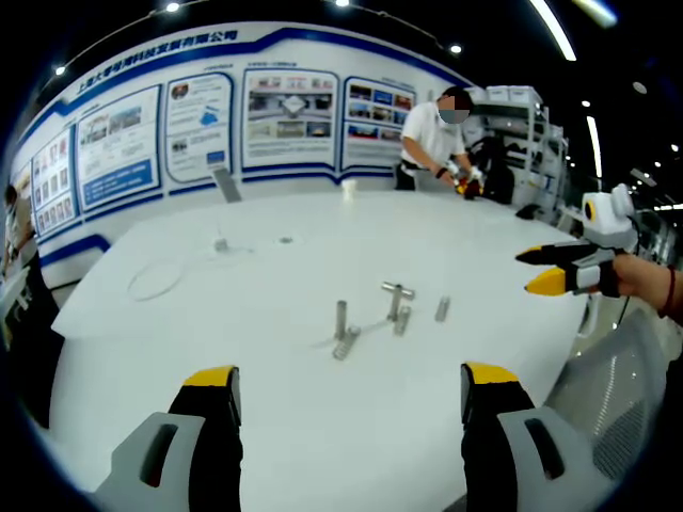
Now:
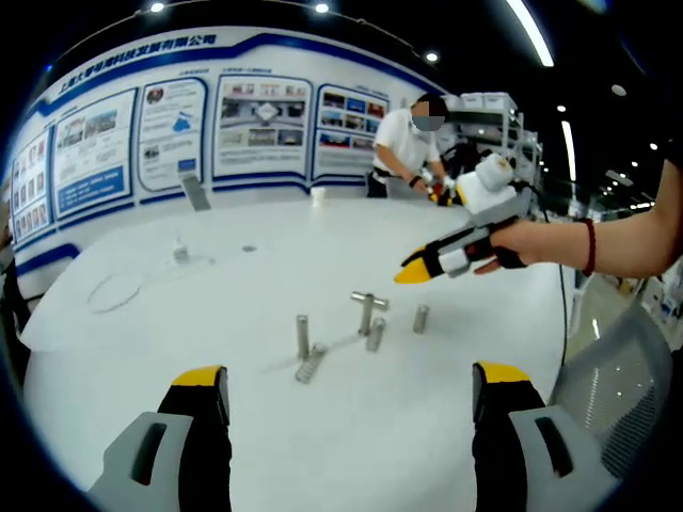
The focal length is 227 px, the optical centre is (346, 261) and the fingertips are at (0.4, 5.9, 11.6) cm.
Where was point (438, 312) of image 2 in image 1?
[458, 302]
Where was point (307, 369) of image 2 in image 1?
[343, 348]
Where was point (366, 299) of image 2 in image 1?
[395, 289]
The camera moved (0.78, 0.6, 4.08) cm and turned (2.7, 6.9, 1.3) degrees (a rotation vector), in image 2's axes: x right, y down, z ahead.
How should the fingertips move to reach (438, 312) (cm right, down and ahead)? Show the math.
Same point in image 1: (458, 302)
Lens distortion: too large to triangulate
Depth: about 33.5 cm
Right of the camera: about 14.6 cm
Down from the camera: about 8.1 cm
Offset = (right, down, depth) - fingertips = (14.6, 8.1, 33.5) - (0.4, 5.9, 11.6) = (14.2, 2.2, 21.9) cm
Between the fingers? no
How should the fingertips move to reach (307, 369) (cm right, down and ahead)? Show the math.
Same point in image 1: (343, 348)
Lens distortion: too large to triangulate
Depth: about 22.1 cm
Right of the camera: about -4.2 cm
Down from the camera: about 11.6 cm
Offset = (right, down, depth) - fingertips = (-4.2, 11.6, 22.1) - (0.4, 5.9, 11.6) = (-4.6, 5.7, 10.5) cm
Between the fingers? no
